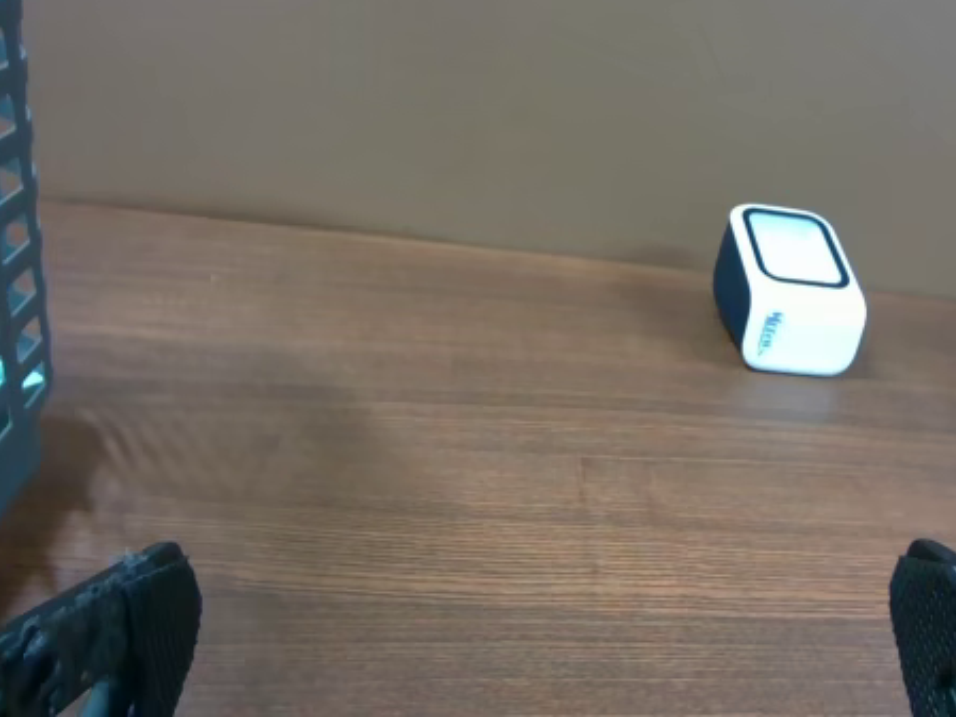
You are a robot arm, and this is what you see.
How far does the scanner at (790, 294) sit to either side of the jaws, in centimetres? 16.8 cm to the right
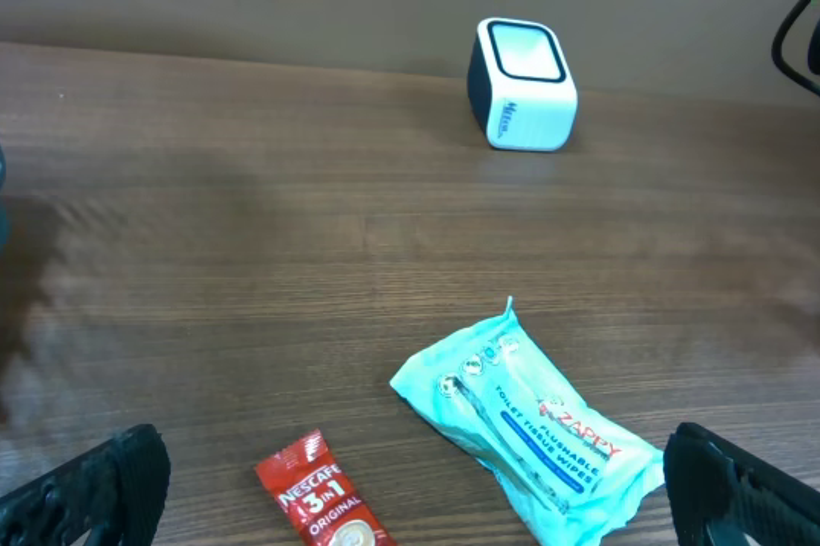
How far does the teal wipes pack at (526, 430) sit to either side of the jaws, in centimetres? 5.1 cm to the right
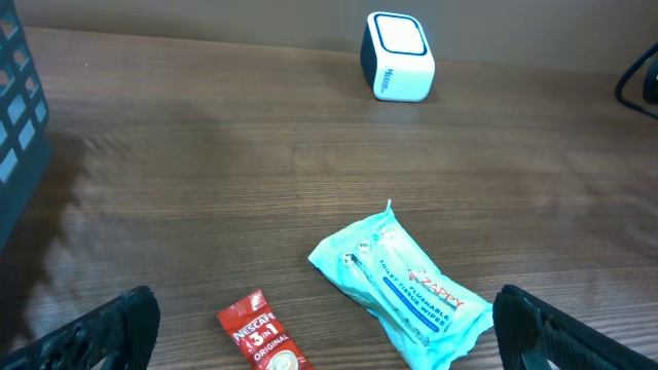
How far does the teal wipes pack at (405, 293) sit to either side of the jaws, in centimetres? 5.5 cm to the right
